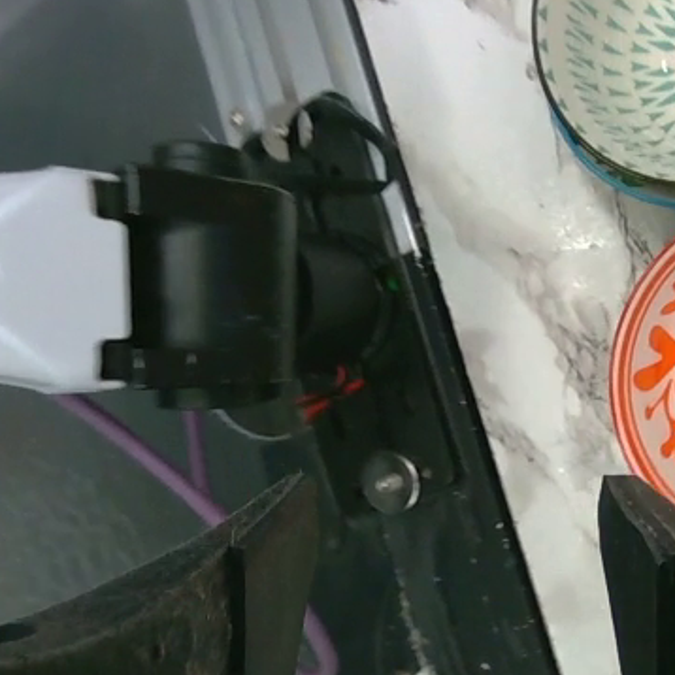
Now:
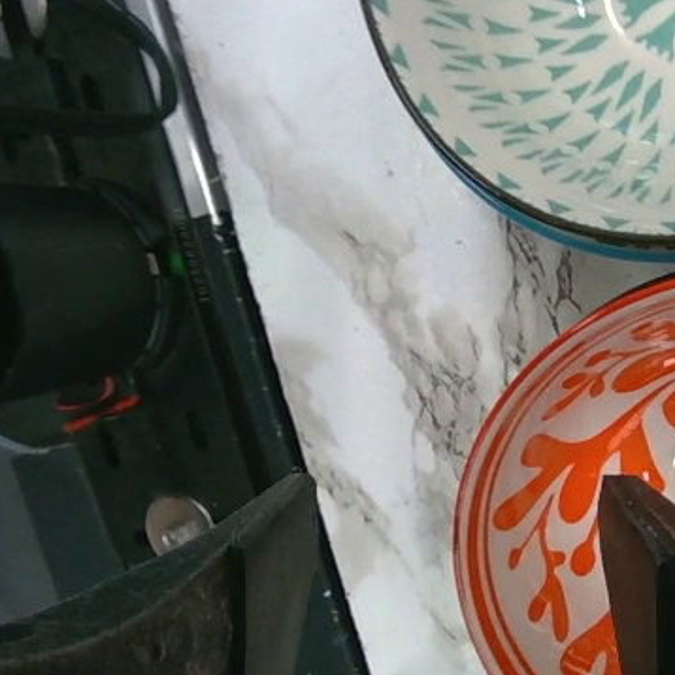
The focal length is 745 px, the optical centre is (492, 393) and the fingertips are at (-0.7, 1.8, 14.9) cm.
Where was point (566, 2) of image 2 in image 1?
[656, 76]
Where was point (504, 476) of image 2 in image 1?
[638, 352]
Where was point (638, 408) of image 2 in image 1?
out of view
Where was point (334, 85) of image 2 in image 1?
[502, 152]
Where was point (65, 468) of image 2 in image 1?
[302, 447]
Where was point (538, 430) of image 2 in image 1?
[658, 322]
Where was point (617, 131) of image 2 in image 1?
out of view
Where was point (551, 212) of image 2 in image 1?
[657, 177]
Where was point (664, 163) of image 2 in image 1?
out of view
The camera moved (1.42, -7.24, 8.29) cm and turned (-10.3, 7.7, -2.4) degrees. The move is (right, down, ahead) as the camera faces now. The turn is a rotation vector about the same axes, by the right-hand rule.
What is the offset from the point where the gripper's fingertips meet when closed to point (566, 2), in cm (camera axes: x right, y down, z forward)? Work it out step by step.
Same point in image 1: (656, 76)
Lens distortion: small
With the camera's turn undone = (656, 76) rotated by (10.3, -7.7, 2.4) degrees = (581, -82)
Disparity in y = -82 - 2 = -84 px
Pixels from centre = -82 - 393 = -475 px
Depth = (focal length * move down - pixels from centre * move ahead) / disparity = (745 * (-7.24) - (-475) * 8.29) / (-84) = (-5393.8 - (-3937.75)) / (-84) = -1456.05 / (-84) = 17.3 cm
Right of the camera = (x - centre x) * depth / focal length = (566 - 492) * 17.3 / 745 = 1.7 cm
Down from the camera = (y - centre y) * depth / focal length = (2 - 393) * 17.3 / 745 = -9.1 cm
From the fingertips = (right, down, depth) - fingertips = (1.7, -9.1, 17.3) - (-0.7, 1.8, 14.9) = (2.4, -10.9, 2.4) cm
If I closed now, would that point be between the fingertips? no
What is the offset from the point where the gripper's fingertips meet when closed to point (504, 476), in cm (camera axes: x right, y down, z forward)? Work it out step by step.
Same point in image 1: (638, 352)
Lens distortion: small
With the camera's turn undone = (638, 352) rotated by (10.3, -7.7, 2.4) degrees = (543, 221)
Disparity in y = 221 - 476 = -255 px
Pixels from centre = 221 - 393 = -172 px
Depth = (focal length * move down - pixels from centre * move ahead) / disparity = (745 * (-7.24) - (-172) * 8.29) / (-255) = (-5393.8 - (-1425.88)) / (-255) = -3967.92 / (-255) = 15.6 cm
Right of the camera = (x - centre x) * depth / focal length = (504 - 492) * 15.6 / 745 = 0.3 cm
Down from the camera = (y - centre y) * depth / focal length = (476 - 393) * 15.6 / 745 = 1.7 cm
From the fingertips = (right, down, depth) - fingertips = (0.3, 1.7, 15.6) - (-0.7, 1.8, 14.9) = (1.0, -0.1, 0.7) cm
If I closed now, would that point be between the fingertips? yes
